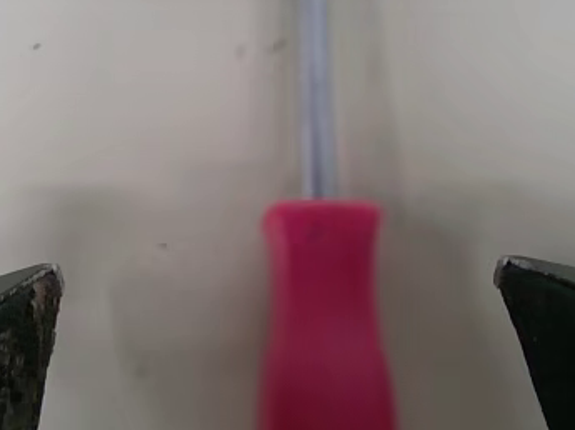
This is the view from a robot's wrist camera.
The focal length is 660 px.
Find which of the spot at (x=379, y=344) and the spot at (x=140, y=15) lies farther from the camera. spot at (x=140, y=15)
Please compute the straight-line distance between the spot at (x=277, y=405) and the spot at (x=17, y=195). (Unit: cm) 6.1
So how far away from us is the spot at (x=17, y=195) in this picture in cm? 11.6
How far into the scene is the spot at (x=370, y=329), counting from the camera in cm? 10.3
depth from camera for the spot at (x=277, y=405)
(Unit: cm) 9.3
